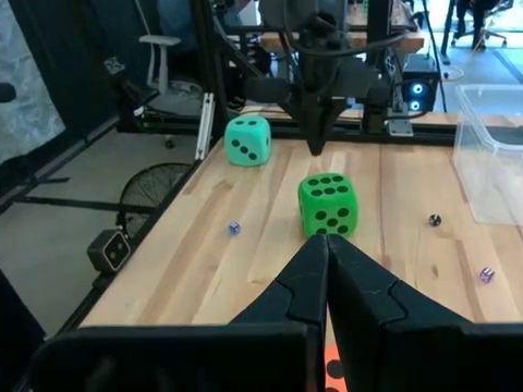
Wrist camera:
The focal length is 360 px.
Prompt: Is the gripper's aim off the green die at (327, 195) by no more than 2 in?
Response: no

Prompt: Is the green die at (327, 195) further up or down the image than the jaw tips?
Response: up

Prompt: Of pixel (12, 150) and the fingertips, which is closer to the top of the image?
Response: pixel (12, 150)

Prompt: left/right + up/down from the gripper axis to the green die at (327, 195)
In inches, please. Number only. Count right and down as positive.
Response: 1.2, 5.1

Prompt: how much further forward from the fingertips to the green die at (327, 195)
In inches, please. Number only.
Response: 15.0

